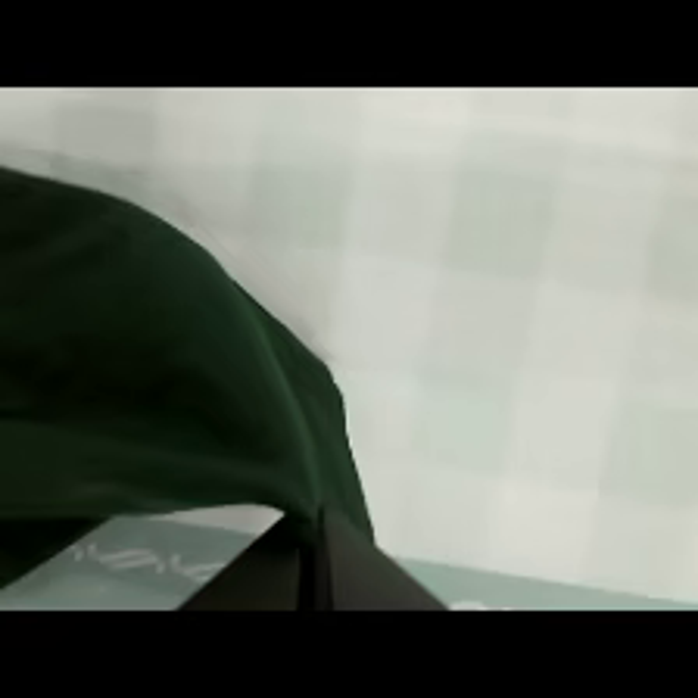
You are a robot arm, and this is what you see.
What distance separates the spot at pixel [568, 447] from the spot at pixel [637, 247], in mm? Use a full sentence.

The direct distance between the spot at pixel [568, 447] and the spot at pixel [637, 247] works out to 85 mm.

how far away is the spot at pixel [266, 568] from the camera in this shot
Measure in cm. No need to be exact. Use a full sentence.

The spot at pixel [266, 568] lies at roughly 15 cm from the camera.

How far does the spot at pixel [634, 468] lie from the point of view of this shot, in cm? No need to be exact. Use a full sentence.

In camera coordinates, the spot at pixel [634, 468] has a depth of 29 cm.

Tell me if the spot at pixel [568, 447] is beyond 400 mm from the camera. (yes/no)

no

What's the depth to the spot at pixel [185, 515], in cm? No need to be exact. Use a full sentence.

The spot at pixel [185, 515] appears at a camera distance of 30 cm.

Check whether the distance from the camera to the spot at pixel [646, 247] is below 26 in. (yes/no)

yes

